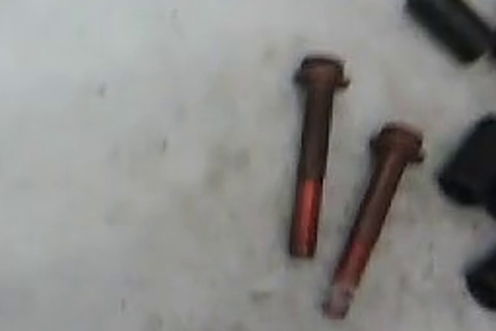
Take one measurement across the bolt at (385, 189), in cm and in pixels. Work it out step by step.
Real size ≈ 6.4 cm
Edges: (355, 292), (405, 124)
Size in the image = sqrt((405 - 355)^2 + (292 - 124)^2) = 175 px
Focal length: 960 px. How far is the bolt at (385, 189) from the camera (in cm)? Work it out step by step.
Depth = focal length * real size / size in the image = 960 * 6.4 / 175 = 35.1 cm
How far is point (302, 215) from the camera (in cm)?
32.9
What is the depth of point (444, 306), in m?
0.347
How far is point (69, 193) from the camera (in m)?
0.313
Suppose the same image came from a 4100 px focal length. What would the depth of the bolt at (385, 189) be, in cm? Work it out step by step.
Depth = focal length * real size / size in the image = 4100 * 6.4 / 175 = 149.9 cm
